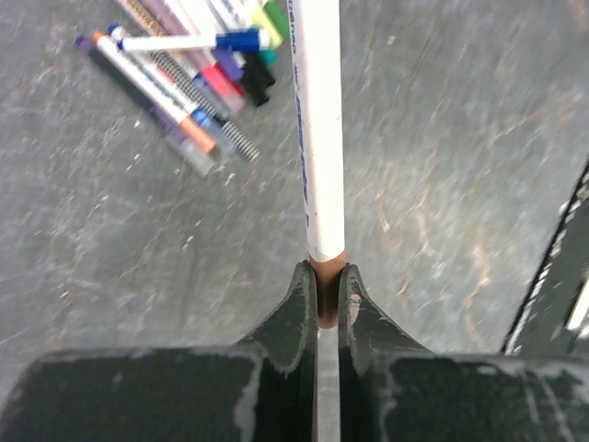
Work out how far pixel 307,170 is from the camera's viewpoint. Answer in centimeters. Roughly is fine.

12

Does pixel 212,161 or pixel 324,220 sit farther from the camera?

pixel 212,161

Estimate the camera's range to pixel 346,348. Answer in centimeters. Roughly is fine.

8

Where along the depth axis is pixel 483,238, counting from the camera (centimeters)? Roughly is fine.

35

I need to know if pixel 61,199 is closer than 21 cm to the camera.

No.

